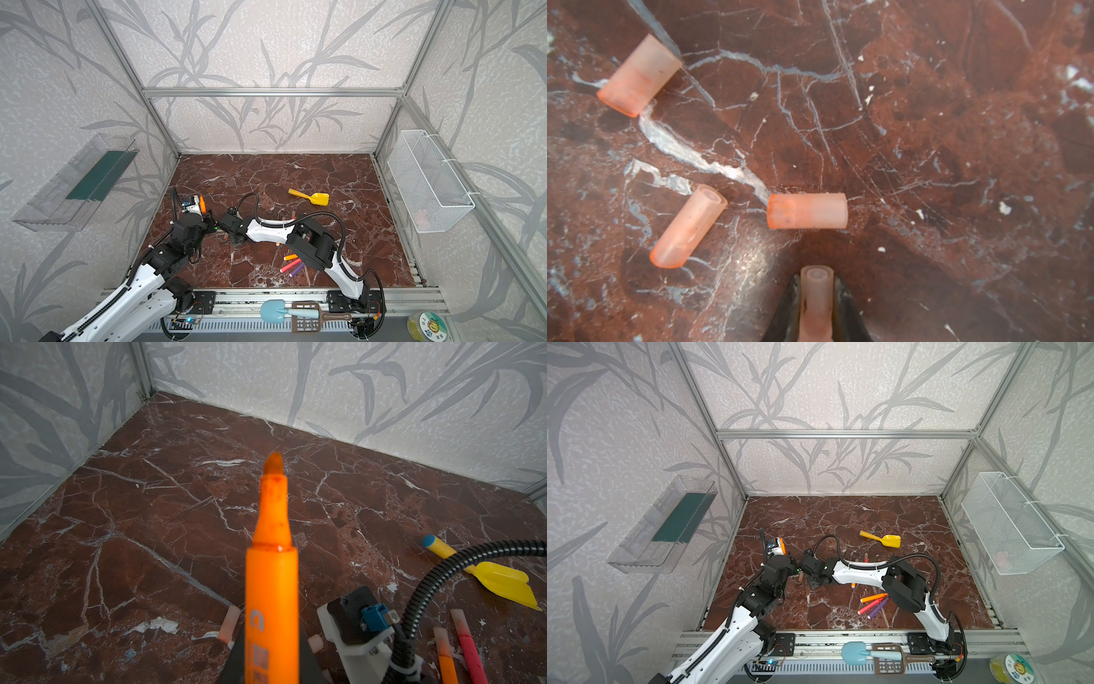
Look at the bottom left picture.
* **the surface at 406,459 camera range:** 58.5 cm
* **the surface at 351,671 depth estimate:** 14.4 cm
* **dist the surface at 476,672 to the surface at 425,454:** 51.8 cm
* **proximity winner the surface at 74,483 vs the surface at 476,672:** The surface at 476,672
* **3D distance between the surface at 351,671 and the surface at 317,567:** 16.8 cm
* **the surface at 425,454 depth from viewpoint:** 57.9 cm
